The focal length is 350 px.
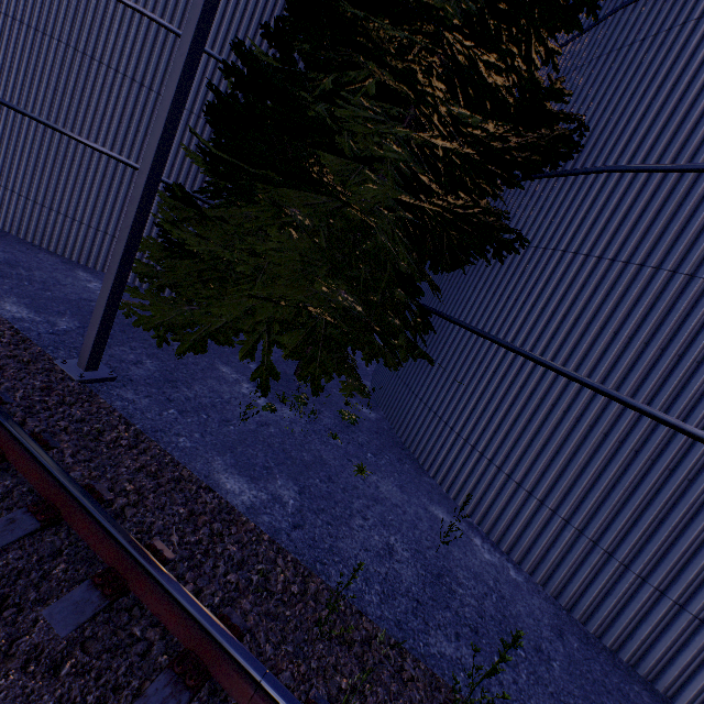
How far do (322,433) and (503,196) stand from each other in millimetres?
6193

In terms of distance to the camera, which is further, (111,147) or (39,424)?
(111,147)

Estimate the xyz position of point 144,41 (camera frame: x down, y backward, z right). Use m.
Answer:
(-7.05, -7.98, -4.70)

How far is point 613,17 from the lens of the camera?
6.39 m

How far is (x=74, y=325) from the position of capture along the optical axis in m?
5.86

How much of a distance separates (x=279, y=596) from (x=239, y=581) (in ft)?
1.18

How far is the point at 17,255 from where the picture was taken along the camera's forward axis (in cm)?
757

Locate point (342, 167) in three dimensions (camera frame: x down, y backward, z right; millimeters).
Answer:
(-3468, -6625, -176)

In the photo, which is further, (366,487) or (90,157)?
(90,157)

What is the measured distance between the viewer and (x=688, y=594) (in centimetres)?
400

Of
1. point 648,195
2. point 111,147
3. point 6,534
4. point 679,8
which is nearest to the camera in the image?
point 6,534

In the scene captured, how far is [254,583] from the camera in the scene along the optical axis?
2.88 meters

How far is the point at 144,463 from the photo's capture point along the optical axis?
3594mm

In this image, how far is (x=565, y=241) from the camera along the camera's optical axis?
575 centimetres

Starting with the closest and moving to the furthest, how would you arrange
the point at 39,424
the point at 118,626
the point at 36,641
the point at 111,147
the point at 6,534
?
the point at 36,641, the point at 118,626, the point at 6,534, the point at 39,424, the point at 111,147

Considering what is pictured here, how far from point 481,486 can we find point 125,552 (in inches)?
200

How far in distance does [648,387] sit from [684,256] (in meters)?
1.74

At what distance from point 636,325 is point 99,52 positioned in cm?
1194

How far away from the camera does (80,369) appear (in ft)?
15.3

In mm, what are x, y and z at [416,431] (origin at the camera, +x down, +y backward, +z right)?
(1666, -7355, 1345)

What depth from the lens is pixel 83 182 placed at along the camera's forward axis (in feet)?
28.1

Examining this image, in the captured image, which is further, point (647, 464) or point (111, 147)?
point (111, 147)

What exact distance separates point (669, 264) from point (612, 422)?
220 centimetres
